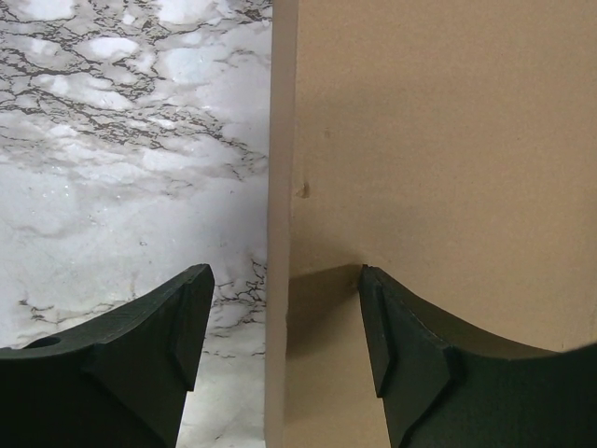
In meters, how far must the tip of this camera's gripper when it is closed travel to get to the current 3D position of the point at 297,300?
0.011

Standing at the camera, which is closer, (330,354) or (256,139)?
(330,354)

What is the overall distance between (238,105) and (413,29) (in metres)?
0.090

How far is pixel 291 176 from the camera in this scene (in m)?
0.138

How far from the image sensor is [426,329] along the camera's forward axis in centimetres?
8.2

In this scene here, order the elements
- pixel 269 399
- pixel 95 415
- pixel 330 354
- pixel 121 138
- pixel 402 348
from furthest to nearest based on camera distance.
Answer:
pixel 269 399, pixel 121 138, pixel 330 354, pixel 402 348, pixel 95 415

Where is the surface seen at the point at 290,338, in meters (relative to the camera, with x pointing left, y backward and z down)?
(0.005, -0.152, 0.046)

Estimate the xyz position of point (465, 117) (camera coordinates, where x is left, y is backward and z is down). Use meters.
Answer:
(-0.067, -0.147, -0.045)

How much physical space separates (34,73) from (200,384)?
0.181m

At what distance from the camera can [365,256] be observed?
15.1 centimetres

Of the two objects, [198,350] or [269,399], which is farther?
[269,399]

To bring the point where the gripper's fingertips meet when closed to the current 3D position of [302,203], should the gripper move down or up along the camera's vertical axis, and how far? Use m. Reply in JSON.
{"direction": "up", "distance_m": 0.029}

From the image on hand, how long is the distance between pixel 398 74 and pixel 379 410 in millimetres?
147

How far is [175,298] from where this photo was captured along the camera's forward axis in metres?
0.107

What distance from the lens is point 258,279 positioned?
0.684 feet

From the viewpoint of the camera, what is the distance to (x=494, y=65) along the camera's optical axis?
0.146m

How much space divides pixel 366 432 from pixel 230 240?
0.384 feet

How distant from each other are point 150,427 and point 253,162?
134 mm

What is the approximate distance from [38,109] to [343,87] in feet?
0.464

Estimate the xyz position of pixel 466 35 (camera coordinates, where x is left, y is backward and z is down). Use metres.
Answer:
(-0.064, -0.141, -0.075)

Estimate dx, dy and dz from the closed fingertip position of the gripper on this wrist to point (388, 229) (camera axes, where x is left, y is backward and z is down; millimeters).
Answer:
(-42, -1, -19)

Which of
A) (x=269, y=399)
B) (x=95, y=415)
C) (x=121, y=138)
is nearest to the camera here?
(x=95, y=415)

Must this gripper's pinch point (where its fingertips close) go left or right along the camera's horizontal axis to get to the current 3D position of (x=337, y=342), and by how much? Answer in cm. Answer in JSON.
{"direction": "right", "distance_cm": 2.2}

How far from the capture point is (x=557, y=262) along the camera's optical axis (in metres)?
0.174

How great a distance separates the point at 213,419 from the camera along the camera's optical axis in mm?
222

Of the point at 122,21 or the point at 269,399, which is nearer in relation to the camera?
the point at 122,21

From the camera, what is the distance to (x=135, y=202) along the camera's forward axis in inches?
7.30
